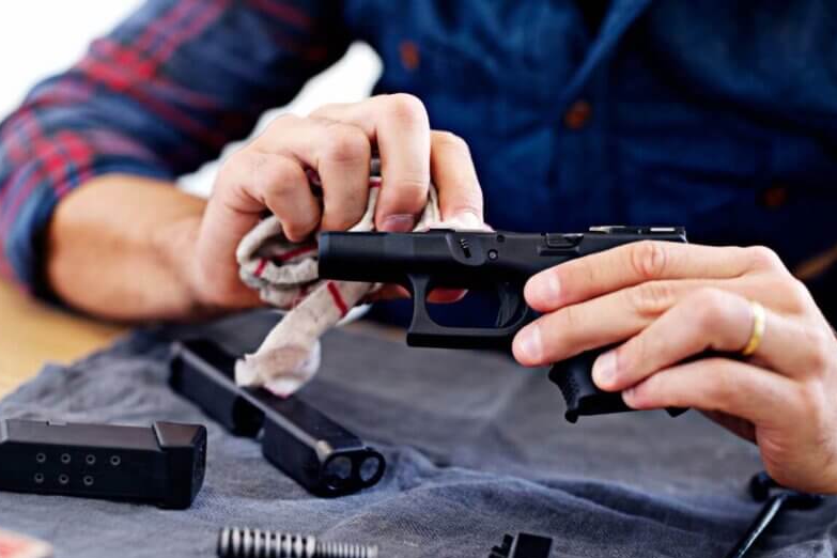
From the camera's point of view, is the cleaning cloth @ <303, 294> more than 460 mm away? yes
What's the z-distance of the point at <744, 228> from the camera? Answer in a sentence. The depth is 1073 mm.
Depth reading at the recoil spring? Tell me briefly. 710 mm, roughly.
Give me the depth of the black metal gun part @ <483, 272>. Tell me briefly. Approximately 772 mm.
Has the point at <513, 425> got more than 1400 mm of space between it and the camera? no
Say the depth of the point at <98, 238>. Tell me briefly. Around 1040 mm.
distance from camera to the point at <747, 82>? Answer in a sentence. Its depth is about 1017 mm.
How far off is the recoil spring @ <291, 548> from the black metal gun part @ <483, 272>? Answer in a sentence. The distance is about 157 mm.
